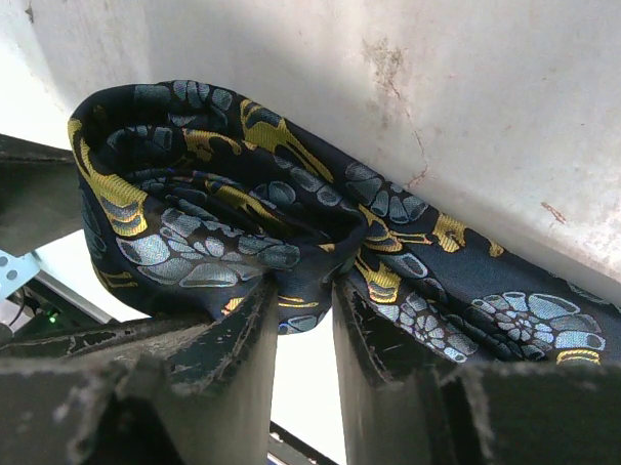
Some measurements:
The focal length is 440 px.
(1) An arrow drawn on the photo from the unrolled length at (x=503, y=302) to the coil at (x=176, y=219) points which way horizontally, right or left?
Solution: Left.
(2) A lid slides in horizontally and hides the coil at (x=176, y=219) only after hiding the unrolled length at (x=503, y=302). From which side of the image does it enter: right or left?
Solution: Right.
